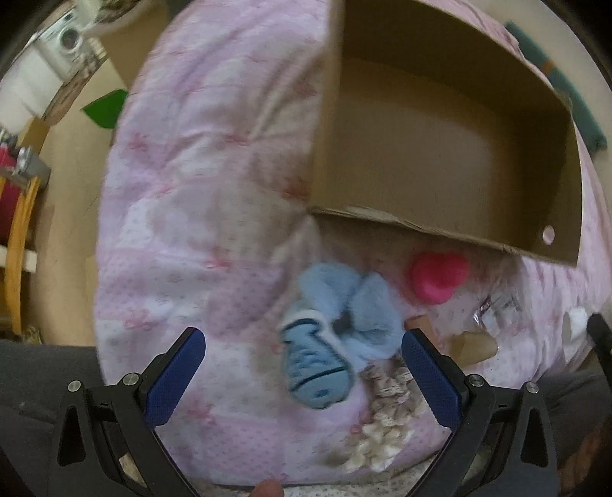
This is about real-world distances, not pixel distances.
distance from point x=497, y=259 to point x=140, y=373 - 36 cm.
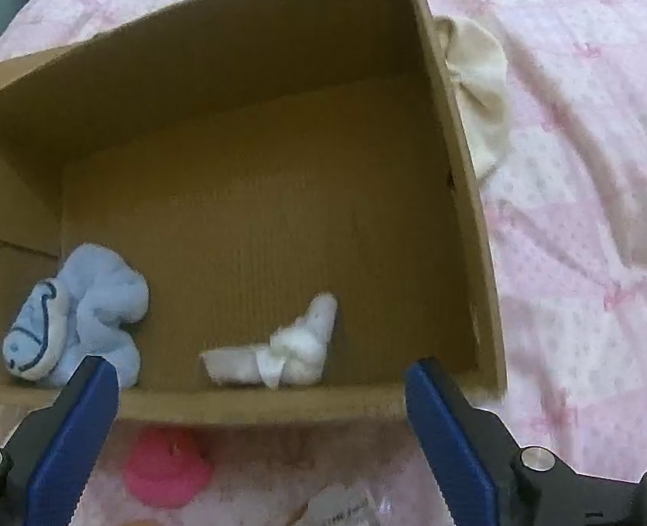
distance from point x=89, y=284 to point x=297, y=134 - 16 cm.
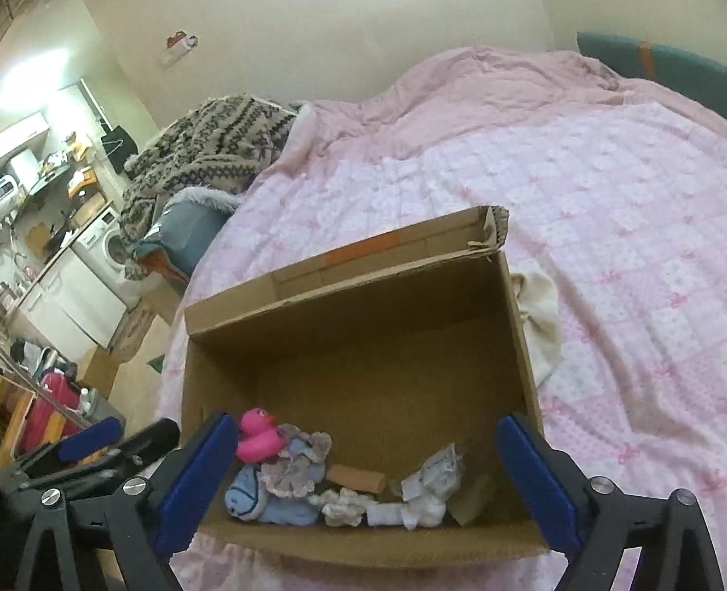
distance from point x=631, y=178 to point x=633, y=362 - 38 cm.
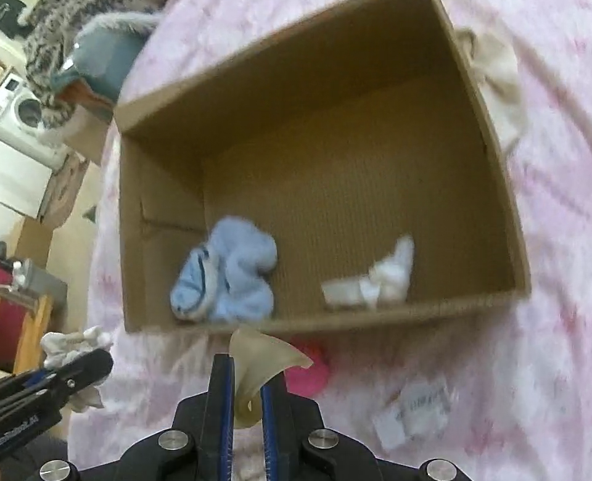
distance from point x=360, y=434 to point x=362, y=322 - 10 cm.
